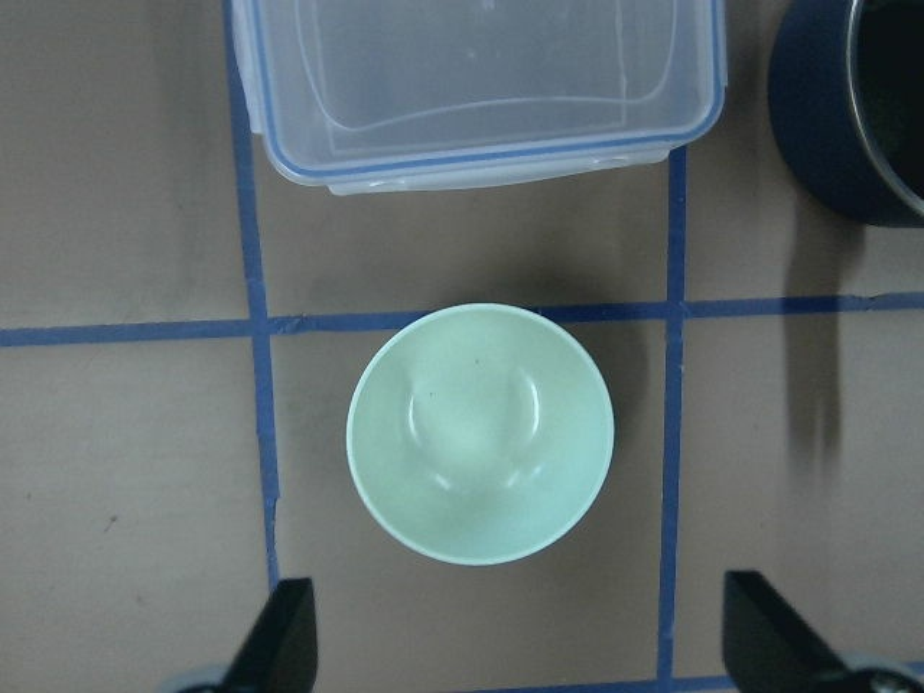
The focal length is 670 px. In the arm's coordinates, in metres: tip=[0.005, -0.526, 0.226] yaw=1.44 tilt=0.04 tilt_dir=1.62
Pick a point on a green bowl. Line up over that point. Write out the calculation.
Green bowl: at (480, 430)
Where the gripper would land: (470, 405)
Gap right in the image ≈ 0.005 m
Gap up in the image ≈ -0.014 m
Image right, in the arm's axes = (cos(yaw), sin(yaw)) = (cos(1.44), sin(1.44)) = (0.130, 0.991)
Image up, in the arm's axes = (-sin(yaw), cos(yaw)) = (-0.991, 0.130)
Move = gap right * image right + gap up * image up = 0.005 * (0.130, 0.991) + (-0.014) * (-0.991, 0.130) = (0.015, 0.003) m
Goal = tip + move = (0.005, -0.526) + (0.015, 0.003) = (0.020, -0.523) m
Length of the move = sqrt(0.015^2 + 0.003^2) = 0.015 m
Lined up to begin with (within 0.02 m)? 0.015 < 0.02, so yes
